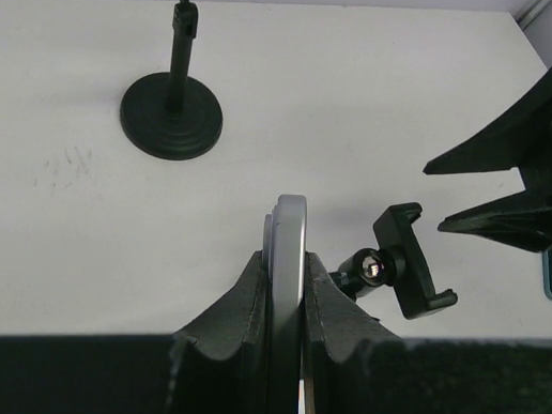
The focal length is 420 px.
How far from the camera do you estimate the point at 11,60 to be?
1.505 feet

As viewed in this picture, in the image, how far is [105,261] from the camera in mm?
396

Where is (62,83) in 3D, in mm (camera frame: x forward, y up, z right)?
(464, 134, -232)

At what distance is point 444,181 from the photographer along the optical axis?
567mm

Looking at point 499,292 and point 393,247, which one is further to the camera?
point 499,292

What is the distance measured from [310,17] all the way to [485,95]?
1.028 ft

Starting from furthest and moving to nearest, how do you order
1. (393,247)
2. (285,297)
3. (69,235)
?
(69,235), (393,247), (285,297)

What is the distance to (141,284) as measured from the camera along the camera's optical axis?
396mm

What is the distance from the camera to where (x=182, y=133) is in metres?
0.463

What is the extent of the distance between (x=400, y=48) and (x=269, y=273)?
647 millimetres

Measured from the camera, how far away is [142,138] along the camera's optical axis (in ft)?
1.472

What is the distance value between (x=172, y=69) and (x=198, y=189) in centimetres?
12.5

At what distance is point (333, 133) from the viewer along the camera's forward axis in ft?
1.796

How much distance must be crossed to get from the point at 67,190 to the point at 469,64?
2.131 ft

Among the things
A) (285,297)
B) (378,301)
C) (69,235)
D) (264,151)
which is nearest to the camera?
(285,297)

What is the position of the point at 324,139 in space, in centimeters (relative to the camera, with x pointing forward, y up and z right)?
(53.8, 8.6, 6.3)

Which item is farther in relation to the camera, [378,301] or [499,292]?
[499,292]

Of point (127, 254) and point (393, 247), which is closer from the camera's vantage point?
point (393, 247)

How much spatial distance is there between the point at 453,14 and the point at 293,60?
380mm

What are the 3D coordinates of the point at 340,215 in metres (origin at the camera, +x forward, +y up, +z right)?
(0.494, -0.010, 0.077)

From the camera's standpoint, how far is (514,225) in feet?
0.966

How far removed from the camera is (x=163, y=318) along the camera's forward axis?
1.271 ft

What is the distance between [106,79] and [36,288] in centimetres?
24.3
